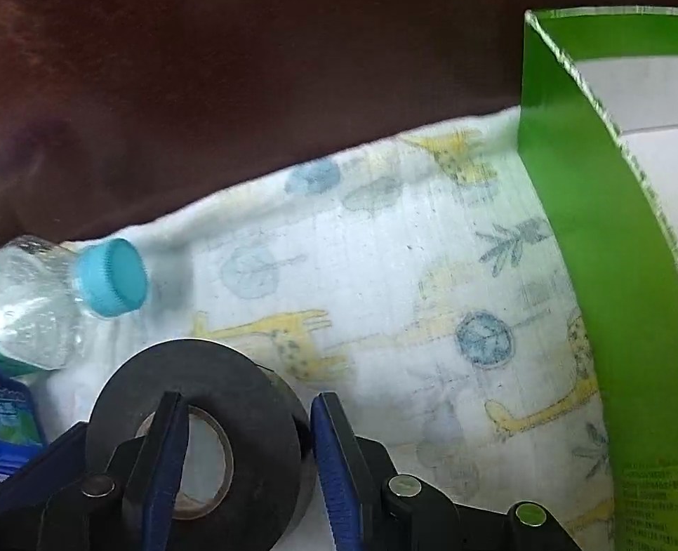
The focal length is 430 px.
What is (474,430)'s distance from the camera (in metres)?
0.129

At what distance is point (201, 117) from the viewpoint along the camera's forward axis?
0.442ft

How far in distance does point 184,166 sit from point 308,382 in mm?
92

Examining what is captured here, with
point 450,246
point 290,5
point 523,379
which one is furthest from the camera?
point 450,246

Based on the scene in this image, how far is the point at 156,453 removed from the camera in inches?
3.30

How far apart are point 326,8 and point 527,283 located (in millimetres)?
111

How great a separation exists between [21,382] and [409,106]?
0.717 feet

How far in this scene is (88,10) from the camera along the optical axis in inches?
3.55

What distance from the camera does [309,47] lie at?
12.1cm

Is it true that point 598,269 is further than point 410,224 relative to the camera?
No

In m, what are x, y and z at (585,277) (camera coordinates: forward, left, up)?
(0.128, -0.083, 0.000)

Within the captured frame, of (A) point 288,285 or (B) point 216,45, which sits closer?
(B) point 216,45

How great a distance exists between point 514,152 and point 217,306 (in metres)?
0.139

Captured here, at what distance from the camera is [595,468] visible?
114 millimetres

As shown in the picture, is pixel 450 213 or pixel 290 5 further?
pixel 450 213

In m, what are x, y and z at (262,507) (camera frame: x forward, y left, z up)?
(0.105, 0.018, -0.064)

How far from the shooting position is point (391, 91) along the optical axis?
0.465 ft

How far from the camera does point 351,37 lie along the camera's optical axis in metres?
0.121

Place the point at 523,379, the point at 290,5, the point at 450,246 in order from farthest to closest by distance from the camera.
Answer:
the point at 450,246, the point at 523,379, the point at 290,5

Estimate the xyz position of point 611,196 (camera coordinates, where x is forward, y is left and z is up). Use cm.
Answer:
(9.6, -7.3, 2.1)

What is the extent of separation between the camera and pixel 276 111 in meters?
0.140

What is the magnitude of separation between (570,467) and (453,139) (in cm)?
12.2

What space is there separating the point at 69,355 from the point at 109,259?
0.206 feet
